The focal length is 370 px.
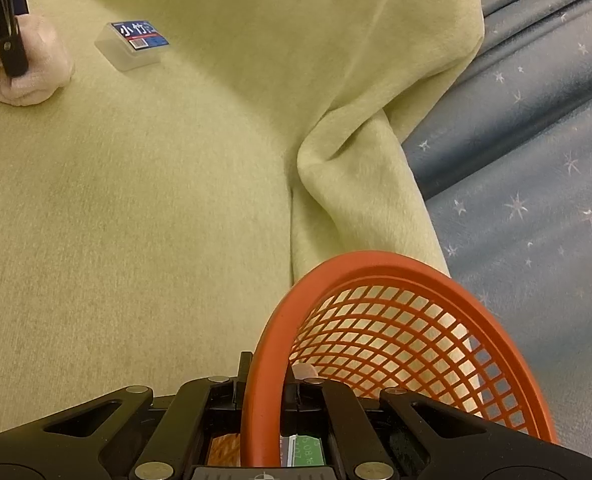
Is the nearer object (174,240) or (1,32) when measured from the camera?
(1,32)

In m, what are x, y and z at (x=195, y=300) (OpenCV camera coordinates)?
(-0.095, 0.057, 0.347)

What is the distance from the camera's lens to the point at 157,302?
1.011ft

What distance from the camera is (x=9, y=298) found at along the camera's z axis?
0.190 m

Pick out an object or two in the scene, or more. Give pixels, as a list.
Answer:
- blue star-patterned cloth [566,138]
- orange mesh basket [394,322]

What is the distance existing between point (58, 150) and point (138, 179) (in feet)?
0.292

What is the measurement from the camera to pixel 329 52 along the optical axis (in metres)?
0.453

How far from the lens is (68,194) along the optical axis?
0.267 meters

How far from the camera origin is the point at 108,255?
0.924 ft

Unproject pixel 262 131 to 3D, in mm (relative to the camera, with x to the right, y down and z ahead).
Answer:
(-44, -157, 529)

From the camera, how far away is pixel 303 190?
550mm

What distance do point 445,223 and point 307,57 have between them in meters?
0.326

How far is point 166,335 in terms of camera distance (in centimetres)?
29.9

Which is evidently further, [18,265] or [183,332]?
[183,332]

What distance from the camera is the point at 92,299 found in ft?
0.826

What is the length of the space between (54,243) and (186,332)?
0.462ft

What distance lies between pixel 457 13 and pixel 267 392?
1.760ft

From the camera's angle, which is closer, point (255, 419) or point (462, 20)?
point (255, 419)
